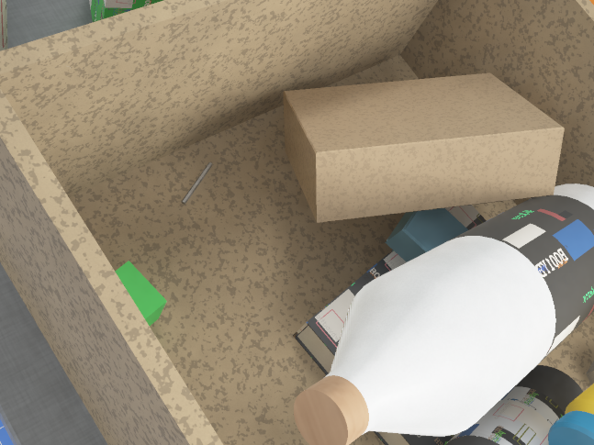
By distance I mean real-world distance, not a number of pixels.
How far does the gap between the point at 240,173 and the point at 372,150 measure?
0.135 metres

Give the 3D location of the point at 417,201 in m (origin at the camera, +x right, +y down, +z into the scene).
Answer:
(0.080, -0.014, 0.491)

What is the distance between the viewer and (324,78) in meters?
0.611

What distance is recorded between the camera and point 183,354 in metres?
0.491

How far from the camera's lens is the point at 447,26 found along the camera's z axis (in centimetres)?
61.6

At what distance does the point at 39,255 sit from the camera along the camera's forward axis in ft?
1.237

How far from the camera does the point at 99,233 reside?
509mm

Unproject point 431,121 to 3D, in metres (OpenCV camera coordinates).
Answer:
(0.091, -0.068, 0.500)

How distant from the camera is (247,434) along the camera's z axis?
0.481m

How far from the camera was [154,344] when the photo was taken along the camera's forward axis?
12.49 inches

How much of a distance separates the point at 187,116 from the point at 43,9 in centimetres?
16.5

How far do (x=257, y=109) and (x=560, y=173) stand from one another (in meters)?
0.246

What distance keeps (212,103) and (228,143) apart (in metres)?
0.058

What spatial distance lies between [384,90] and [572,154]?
6.13 inches

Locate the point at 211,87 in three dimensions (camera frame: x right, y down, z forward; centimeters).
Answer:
(-5.7, -9.1, 49.8)

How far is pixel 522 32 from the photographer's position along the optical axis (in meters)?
0.561

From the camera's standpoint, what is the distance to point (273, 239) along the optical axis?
1.803 feet
